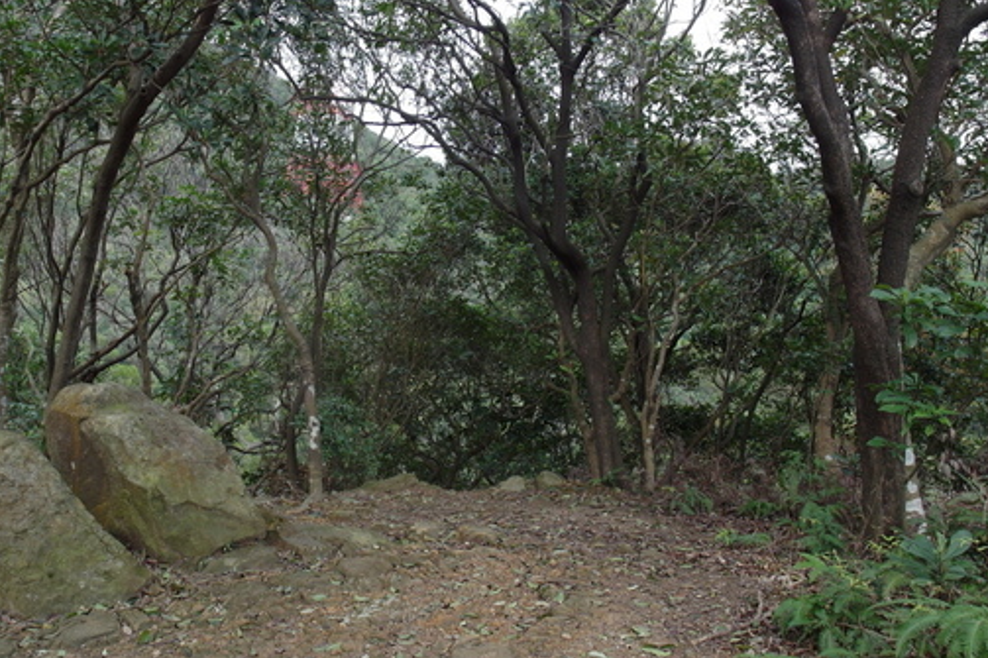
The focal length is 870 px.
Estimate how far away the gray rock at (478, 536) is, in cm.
649.8
